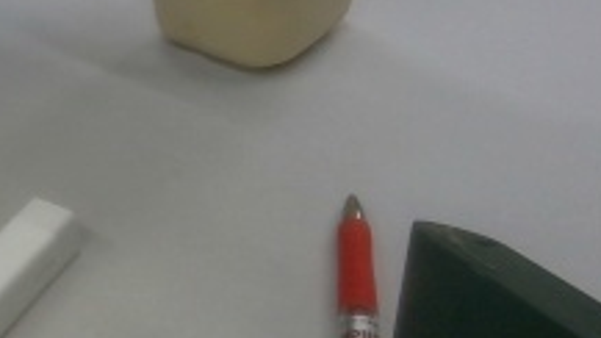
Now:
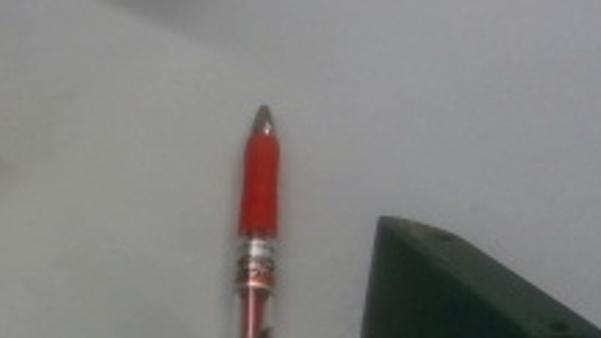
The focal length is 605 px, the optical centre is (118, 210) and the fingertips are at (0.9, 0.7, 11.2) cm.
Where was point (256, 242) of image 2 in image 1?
[359, 317]
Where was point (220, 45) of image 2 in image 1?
[301, 142]
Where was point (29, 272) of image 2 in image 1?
out of view
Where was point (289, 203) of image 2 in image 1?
[384, 285]
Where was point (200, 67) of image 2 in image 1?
[284, 160]
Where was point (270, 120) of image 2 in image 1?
[359, 207]
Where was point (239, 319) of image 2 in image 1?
out of view
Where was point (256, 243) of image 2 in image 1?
[359, 318]
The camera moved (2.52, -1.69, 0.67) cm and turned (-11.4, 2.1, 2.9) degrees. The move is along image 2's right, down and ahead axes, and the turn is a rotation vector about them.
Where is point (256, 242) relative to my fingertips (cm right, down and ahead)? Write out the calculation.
Same point in image 1: (359, 317)
Lens distortion: small
Corrected for the turn = (359, 317) rotated by (11.4, -2.1, -2.9) degrees = (333, 184)
Parallax in x = 333 - 256 = 77 px
Pixels from centre = 333 - 118 = 215 px
Depth = (focal length · move right - pixels from centre · move ahead) / parallax = (605 · 2.52 - 215 · 0.67) / 77 = (1524.6 - 144.05) / 77 = 1380.55 / 77 = 17.9 cm
Right of the camera = (x - centre x) · depth / focal length = (256 - 118) · 17.9 / 605 = 4.1 cm
Down from the camera = (y - centre y) · depth / focal length = (242 - 210) · 17.9 / 605 = 0.9 cm
Offset = (right, down, depth) - fingertips = (4.1, 0.9, 17.9) - (0.9, 0.7, 11.2) = (3.2, 0.2, 6.7) cm
Between the fingers? no
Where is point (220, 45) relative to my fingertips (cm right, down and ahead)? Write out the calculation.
Same point in image 1: (301, 142)
Lens distortion: small
Corrected for the turn = (301, 142) rotated by (11.4, -2.1, -2.9) degrees = (278, 8)
Parallax in x = 278 - 220 = 58 px
Pixels from centre = 278 - 118 = 160 px
Depth = (focal length · move right - pixels from centre · move ahead) / parallax = (605 · 2.52 - 160 · 0.67) / 58 = (1524.6 - 107.2) / 58 = 1417.4 / 58 = 24.4 cm
Right of the camera = (x - centre x) · depth / focal length = (220 - 118) · 24.4 / 605 = 4.1 cm
Down from the camera = (y - centre y) · depth / focal length = (45 - 210) · 24.4 / 605 = -6.7 cm
Offset = (right, down, depth) - fingertips = (4.1, -6.7, 24.4) - (0.9, 0.7, 11.2) = (3.2, -7.4, 13.2) cm
Between the fingers? no
